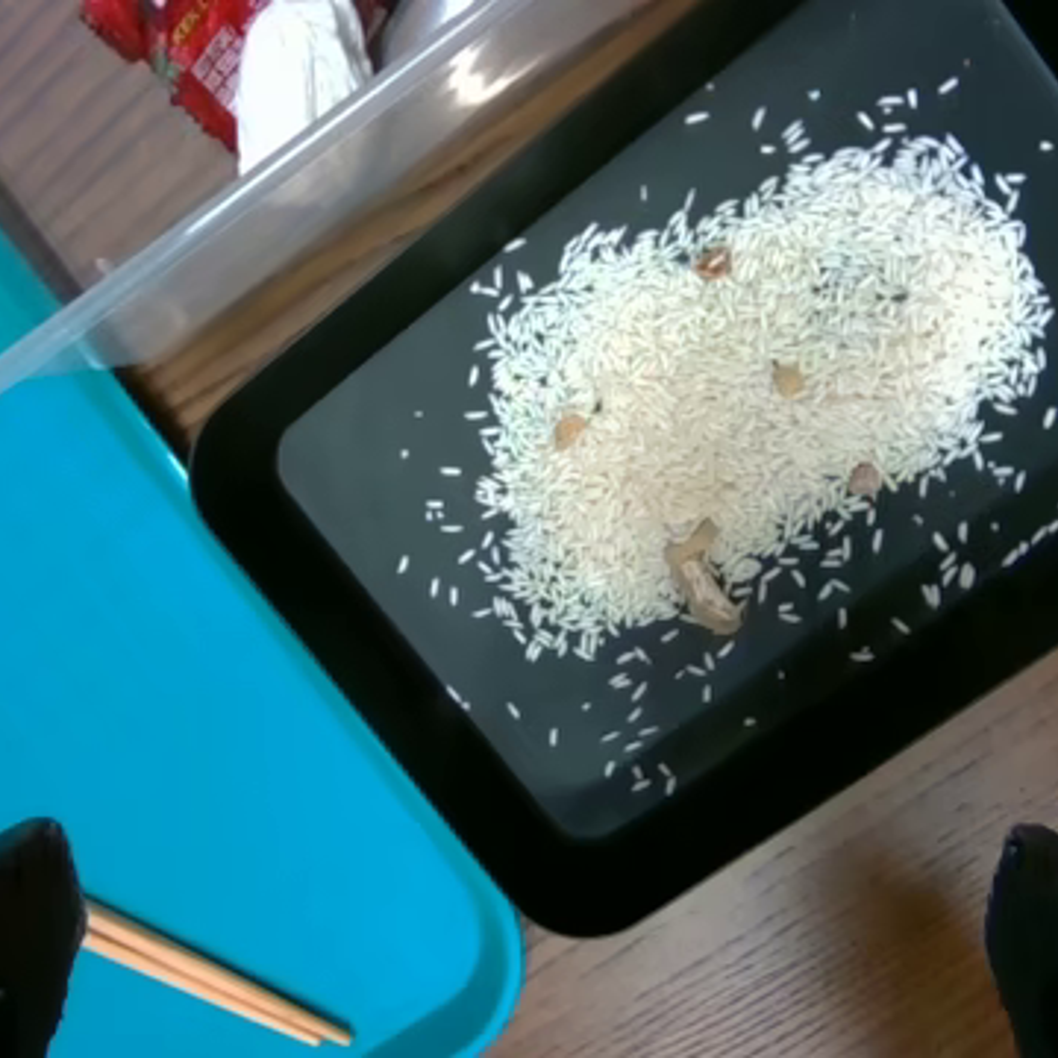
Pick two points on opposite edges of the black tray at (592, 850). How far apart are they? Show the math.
Physical size ≈ 19.5 cm
Edge pixels: (582, 106), (985, 689)
Size in pixels = √((985 - 582)² + (689 - 106)²) = 709 px
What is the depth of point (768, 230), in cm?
27.6
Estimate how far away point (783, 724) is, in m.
0.300
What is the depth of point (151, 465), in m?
0.304
